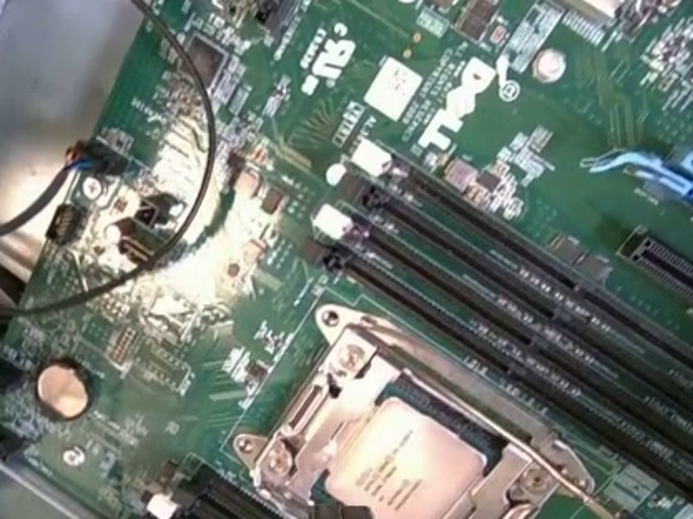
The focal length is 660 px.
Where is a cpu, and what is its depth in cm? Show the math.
Pixel: (399, 468)
Opposite edges: (356, 434), (450, 508)
Size in pixels = sqrt((450 - 356)**2 + (508 - 434)**2) = 120 px
Actual size ~ 3.9 cm
Depth = focal length * actual size / size in pixels = 660 * 3.9 / 120 = 21.4 cm
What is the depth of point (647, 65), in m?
0.168
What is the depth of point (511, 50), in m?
0.174
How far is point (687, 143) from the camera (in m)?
0.171
